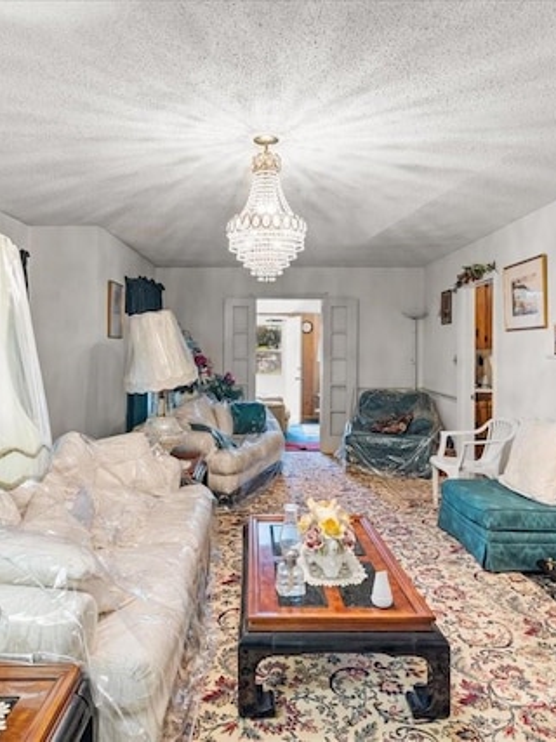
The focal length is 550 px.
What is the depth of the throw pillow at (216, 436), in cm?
478.5
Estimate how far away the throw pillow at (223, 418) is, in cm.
568.8
